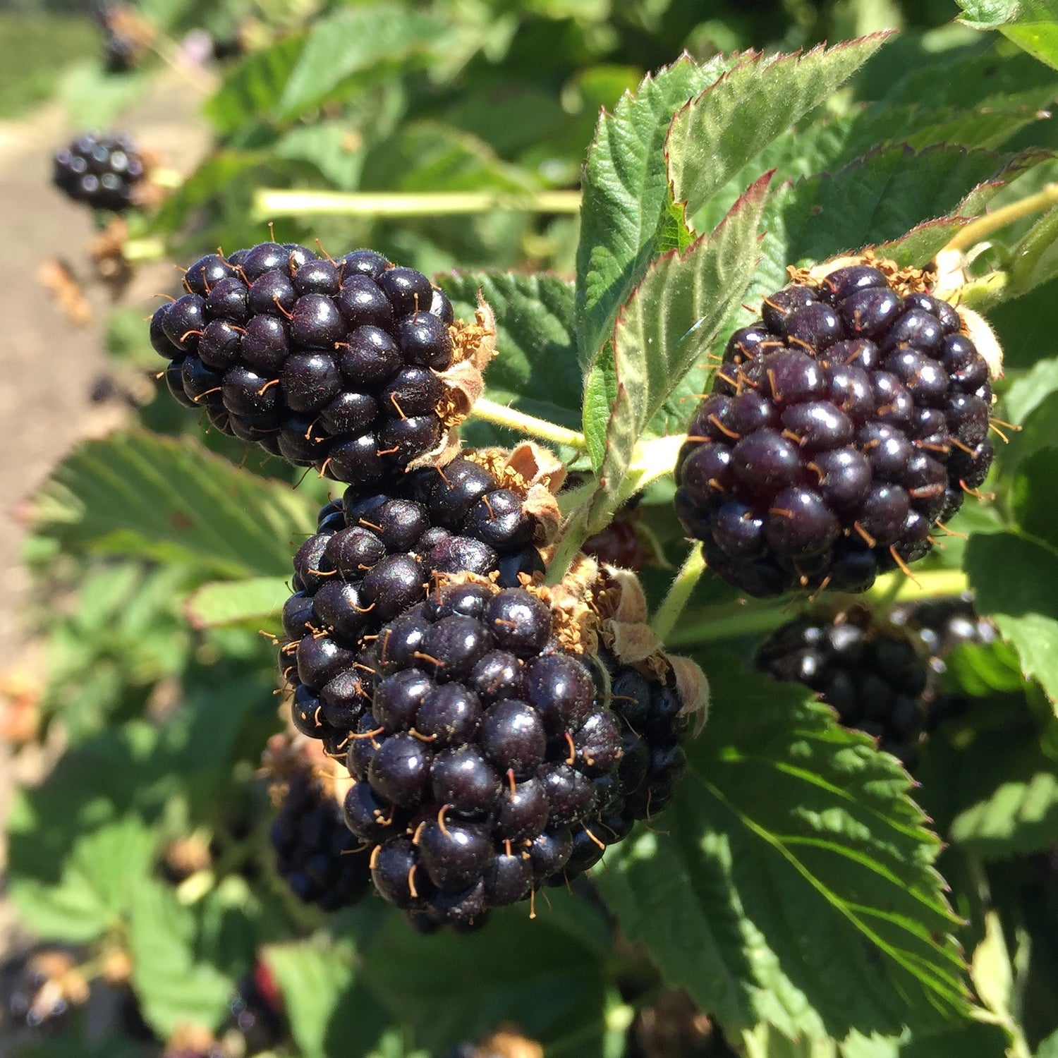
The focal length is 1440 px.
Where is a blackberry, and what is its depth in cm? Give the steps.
Pixel: (475, 755)
Edges: (453, 926), (497, 590)
Size in pixels = sqrt((497 - 453)^2 + (926 - 590)^2) = 339 px
Actual size ≈ 2.3 cm
Distance from the camera = focal length * actual size / size in pixels = 1440 * 2.3 / 339 = 9.8 cm
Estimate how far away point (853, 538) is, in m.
0.10
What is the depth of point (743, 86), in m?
0.11
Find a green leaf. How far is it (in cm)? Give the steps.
Pixel: (791, 875)
Edges: (706, 659), (896, 1030)
Size in pixels = sqrt((896 - 706)^2 + (1030 - 659)^2) = 417 px
Actual size ≈ 3.5 cm
Distance from the camera = focal length * actual size / size in pixels = 1440 * 3.5 / 417 = 12.1 cm
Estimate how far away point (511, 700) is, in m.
0.10
